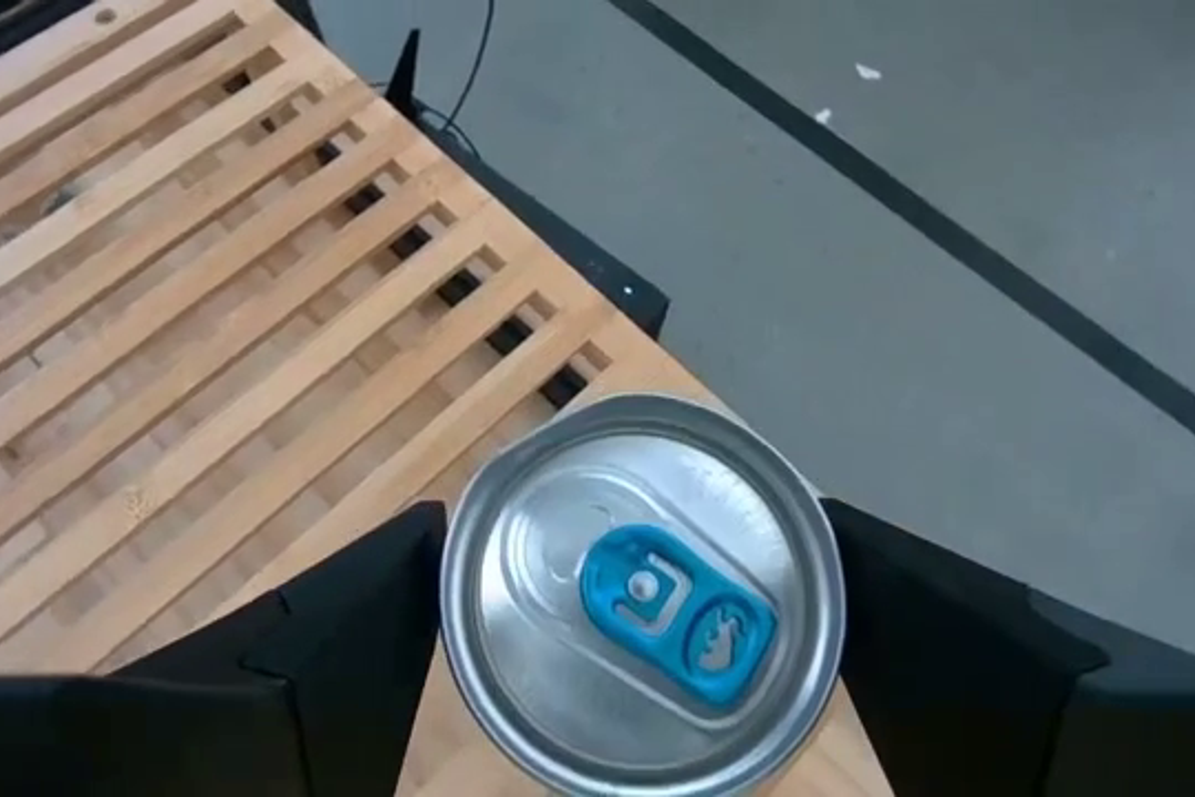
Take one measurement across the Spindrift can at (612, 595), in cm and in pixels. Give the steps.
True size ≈ 5.0 cm
Endpoints: (441, 595), (842, 595)
Size in the image = 842 − 441 = 401 px
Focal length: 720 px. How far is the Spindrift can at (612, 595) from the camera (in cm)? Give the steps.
Depth = focal length × true size ÷ size in the image = 720 × 5.0 ÷ 401 = 9.0 cm
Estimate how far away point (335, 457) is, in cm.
23.2
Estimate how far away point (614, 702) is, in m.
0.09
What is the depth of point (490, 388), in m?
0.24
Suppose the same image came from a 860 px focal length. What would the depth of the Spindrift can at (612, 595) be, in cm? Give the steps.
Depth = focal length × true size ÷ size in the image = 860 × 5.0 ÷ 401 = 10.7 cm
